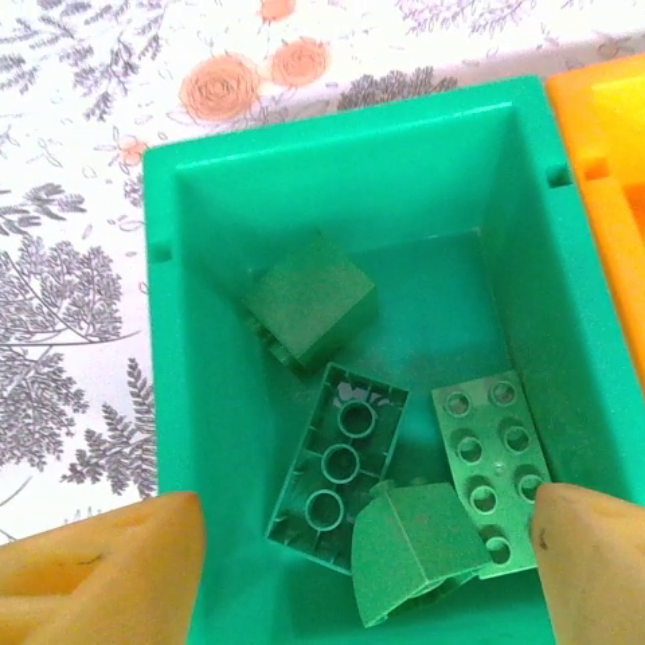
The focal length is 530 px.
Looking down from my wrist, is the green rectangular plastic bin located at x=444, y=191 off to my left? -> no
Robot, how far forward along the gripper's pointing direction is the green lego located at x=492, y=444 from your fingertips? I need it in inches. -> roughly 2.9 in
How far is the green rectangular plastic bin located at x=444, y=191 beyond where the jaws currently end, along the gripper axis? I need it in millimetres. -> roughly 117 mm
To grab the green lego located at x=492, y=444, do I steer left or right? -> right
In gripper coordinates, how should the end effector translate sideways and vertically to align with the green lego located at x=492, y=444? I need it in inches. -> right 1.7 in, down 1.7 in
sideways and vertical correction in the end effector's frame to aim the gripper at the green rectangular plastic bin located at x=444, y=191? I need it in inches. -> right 1.1 in, up 1.3 in
